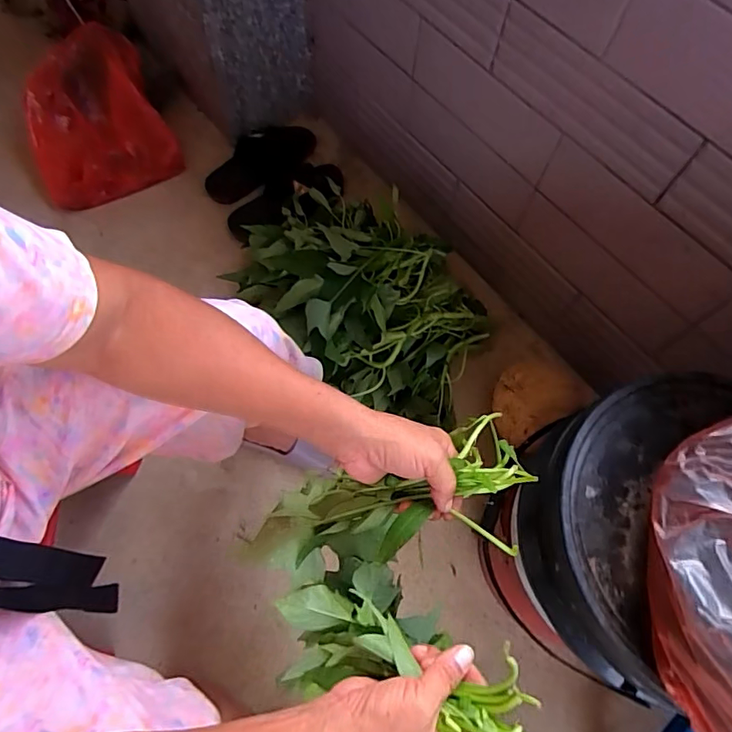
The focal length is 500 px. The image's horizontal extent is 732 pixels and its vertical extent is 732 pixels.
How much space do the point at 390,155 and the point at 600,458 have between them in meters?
0.812

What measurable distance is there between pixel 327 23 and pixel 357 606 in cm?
104.1

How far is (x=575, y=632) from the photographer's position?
1.628 feet

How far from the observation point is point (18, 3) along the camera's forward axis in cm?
122.9

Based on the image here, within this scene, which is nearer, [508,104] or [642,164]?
[642,164]

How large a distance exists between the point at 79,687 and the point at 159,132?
983 mm

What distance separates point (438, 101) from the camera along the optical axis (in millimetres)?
845

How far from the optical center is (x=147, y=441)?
0.445 metres

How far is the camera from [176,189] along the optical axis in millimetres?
1044

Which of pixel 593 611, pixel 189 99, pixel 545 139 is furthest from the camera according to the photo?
pixel 189 99

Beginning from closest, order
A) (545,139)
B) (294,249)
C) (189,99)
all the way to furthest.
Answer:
(545,139) < (294,249) < (189,99)

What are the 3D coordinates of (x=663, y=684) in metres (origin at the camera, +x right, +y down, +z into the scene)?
(0.237, 0.254, 0.396)

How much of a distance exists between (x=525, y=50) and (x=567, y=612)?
26.27 inches

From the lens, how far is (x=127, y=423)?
42.4cm

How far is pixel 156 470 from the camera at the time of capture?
0.811 meters

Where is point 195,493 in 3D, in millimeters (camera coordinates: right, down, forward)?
(-278, 208, 811)

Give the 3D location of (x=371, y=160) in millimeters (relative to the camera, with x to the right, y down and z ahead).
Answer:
(13, -469, 1136)

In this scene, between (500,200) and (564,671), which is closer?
(564,671)

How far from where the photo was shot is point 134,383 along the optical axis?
0.377 m

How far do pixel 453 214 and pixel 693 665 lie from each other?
788mm

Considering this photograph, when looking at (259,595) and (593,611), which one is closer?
(593,611)

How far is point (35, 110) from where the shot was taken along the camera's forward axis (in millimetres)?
972

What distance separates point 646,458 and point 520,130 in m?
0.504
